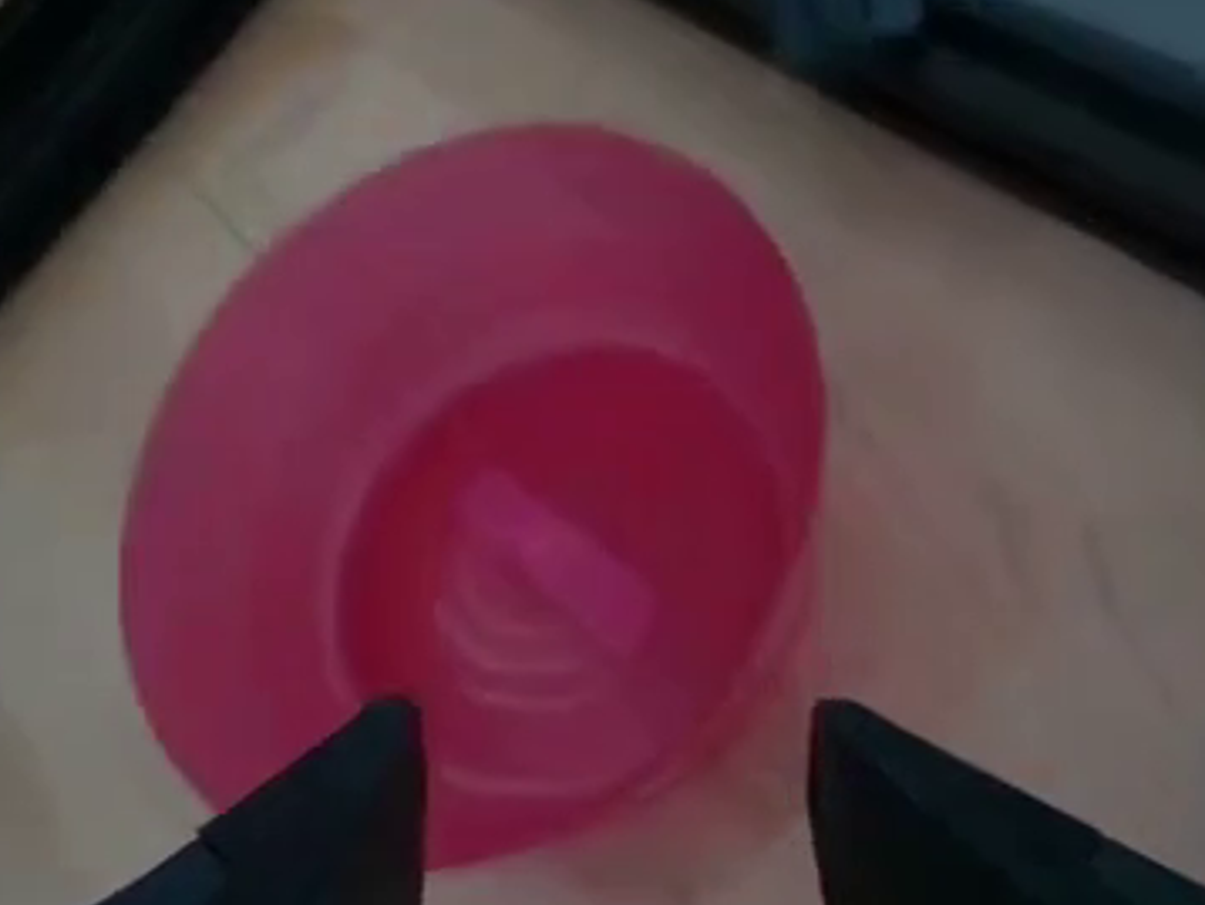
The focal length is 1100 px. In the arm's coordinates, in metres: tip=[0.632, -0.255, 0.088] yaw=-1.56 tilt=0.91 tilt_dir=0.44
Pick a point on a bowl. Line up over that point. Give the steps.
Bowl: at (479, 593)
Where the gripper would land: (805, 869)
Gap right in the picture ≈ -0.056 m
Gap up in the picture ≈ 0.056 m
Picture right, in the arm's axes = (cos(yaw), sin(yaw)) = (cos(-1.56), sin(-1.56)) = (0.011, -1.000)
Picture up, in the arm's axes = (-sin(yaw), cos(yaw)) = (1.000, 0.011)
Move = gap right × picture right + gap up × picture up = -0.056 × (0.011, -1.000) + 0.056 × (1.000, 0.011) = (0.055, 0.057) m
Goal = tip + move = (0.632, -0.255) + (0.055, 0.057) = (0.687, -0.198) m
Length of the move = √(0.055² + 0.057²) = 0.079 m
Lined up to begin with (within 0.02 m)? 0.079 ≥ 0.02, so no
